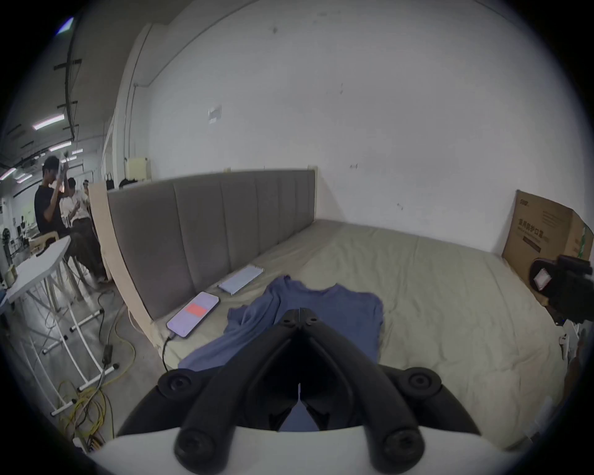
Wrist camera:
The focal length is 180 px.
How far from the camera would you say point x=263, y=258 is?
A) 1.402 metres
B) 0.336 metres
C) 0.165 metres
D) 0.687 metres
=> D) 0.687 metres
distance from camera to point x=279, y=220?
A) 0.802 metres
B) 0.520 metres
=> A) 0.802 metres
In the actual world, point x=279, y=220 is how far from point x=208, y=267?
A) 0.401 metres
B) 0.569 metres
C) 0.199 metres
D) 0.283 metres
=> A) 0.401 metres
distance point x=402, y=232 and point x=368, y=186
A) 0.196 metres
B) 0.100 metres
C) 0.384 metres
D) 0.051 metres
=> C) 0.384 metres
